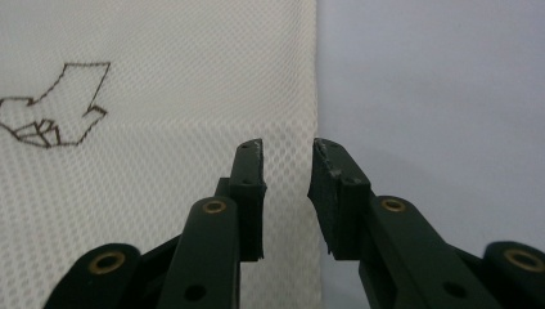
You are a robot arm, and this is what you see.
The camera sees the spot at (356, 76) at a depth of 170 millimetres.
The spot at (167, 250) and the spot at (230, 30) sit about 173 millimetres from each other.
Measured point to point, the spot at (399, 28) and the spot at (356, 76) are 49 millimetres apart.
Relative to the camera, the spot at (167, 250) sits at a depth of 64 millimetres.
The 3D distance between the spot at (485, 169) and the spot at (93, 198) comes to 197 millimetres.
The depth of the spot at (230, 30) is 197 millimetres.
Of the spot at (93, 198) and the spot at (399, 28), nearest the camera position is the spot at (93, 198).
The estimated depth of the spot at (451, 157) from the camera is 141 millimetres.
